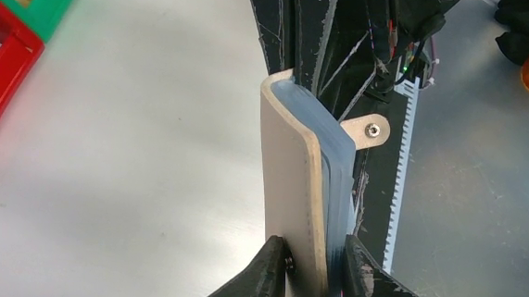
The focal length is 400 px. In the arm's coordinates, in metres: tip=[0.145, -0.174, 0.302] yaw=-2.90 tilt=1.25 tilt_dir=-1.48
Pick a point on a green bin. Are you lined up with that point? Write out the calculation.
Green bin: pixel (42, 8)
Spot straight below the gripper: (314, 244)
Offset right in the image: about -0.179 m
Offset up in the image: about 0.264 m
Image right, in the arm's axes = (cos(yaw), sin(yaw)) = (cos(-2.90), sin(-2.90)) = (-0.971, -0.239)
Image up, in the arm's axes = (-sin(yaw), cos(yaw)) = (0.239, -0.971)
Move = offset right * image right + offset up * image up = -0.179 * (-0.971, -0.239) + 0.264 * (0.239, -0.971) = (0.237, -0.214) m
Target = tip + move = (0.145, -0.174) + (0.237, -0.214) = (0.382, -0.388) m
Distance to move = sqrt(0.237^2 + (-0.214)^2) = 0.319 m
Lined up (within 0.02 m)? 0.319 >= 0.02, so no
